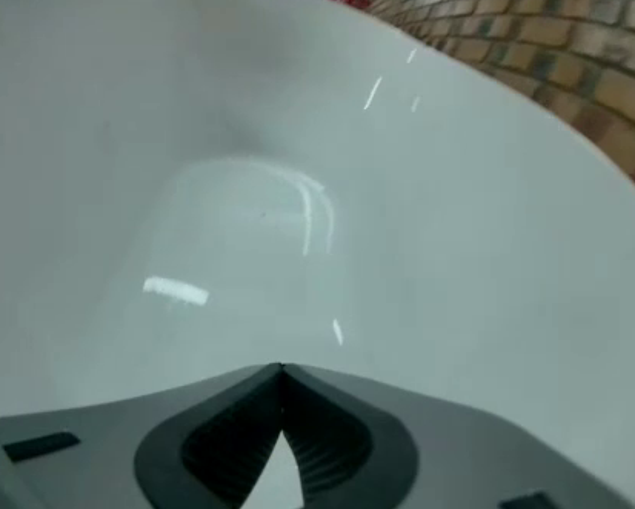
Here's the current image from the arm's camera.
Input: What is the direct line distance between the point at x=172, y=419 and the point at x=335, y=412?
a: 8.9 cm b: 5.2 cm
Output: b
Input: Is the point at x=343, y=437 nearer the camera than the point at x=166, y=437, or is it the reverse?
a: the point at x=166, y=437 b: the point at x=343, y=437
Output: a
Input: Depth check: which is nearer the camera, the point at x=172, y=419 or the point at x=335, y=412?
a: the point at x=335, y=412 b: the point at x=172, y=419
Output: b
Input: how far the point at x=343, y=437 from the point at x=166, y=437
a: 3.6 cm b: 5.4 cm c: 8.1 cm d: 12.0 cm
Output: b
